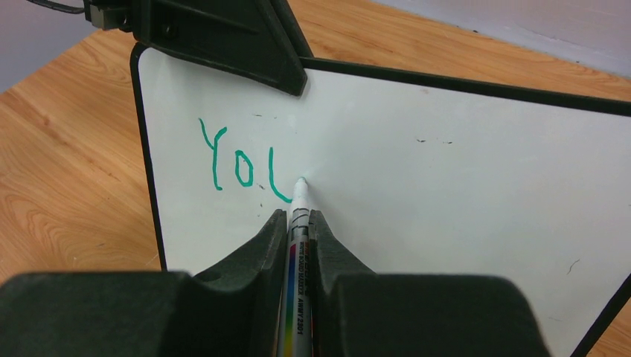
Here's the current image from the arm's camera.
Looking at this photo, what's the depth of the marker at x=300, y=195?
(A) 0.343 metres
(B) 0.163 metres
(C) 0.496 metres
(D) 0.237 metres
(B)
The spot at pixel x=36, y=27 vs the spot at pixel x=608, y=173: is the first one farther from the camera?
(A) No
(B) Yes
(B)
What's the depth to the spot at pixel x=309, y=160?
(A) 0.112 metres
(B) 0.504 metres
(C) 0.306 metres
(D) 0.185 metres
(D)
